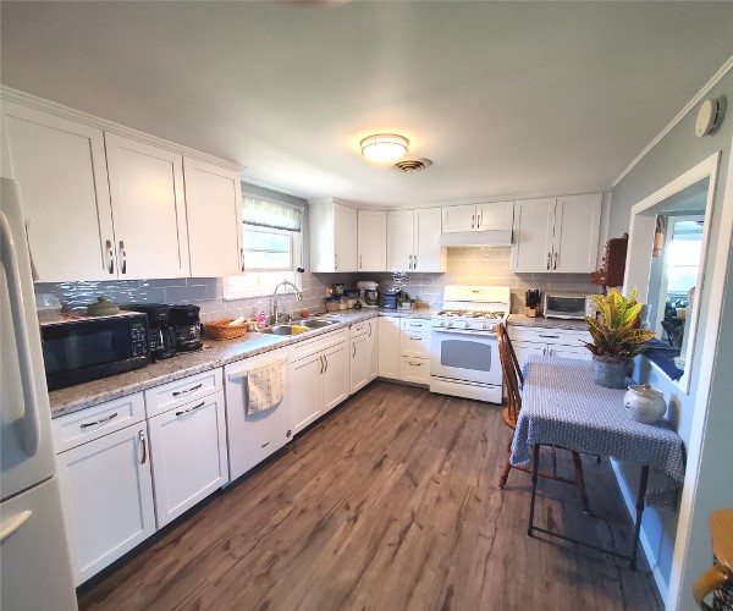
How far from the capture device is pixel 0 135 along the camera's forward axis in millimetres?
1234

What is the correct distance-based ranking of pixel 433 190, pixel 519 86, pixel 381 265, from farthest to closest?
pixel 381 265 > pixel 433 190 > pixel 519 86

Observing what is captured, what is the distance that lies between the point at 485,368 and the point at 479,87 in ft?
8.80

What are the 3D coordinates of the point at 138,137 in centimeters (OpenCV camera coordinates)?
(-131, -97, 186)

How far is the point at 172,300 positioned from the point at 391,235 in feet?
8.61

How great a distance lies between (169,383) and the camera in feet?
5.59

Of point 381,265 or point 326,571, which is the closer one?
point 326,571

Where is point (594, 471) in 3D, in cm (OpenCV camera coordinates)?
(167, 122, 237)

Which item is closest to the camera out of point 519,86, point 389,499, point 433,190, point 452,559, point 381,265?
point 519,86

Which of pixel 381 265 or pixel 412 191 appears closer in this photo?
pixel 412 191

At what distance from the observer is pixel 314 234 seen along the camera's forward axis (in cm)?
372

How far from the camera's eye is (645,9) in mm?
961

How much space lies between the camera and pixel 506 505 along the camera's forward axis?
201cm

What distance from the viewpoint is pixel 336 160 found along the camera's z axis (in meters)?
2.32

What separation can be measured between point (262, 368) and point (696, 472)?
87.1 inches

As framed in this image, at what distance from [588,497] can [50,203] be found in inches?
137

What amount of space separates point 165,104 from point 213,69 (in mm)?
472

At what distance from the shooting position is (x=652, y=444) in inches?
53.7

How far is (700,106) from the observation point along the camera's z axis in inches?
55.9

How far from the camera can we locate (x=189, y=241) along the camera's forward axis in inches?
86.4

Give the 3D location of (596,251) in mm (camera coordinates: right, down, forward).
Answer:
(2293, -541, 3211)

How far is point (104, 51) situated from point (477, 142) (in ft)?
5.95

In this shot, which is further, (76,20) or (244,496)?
(244,496)
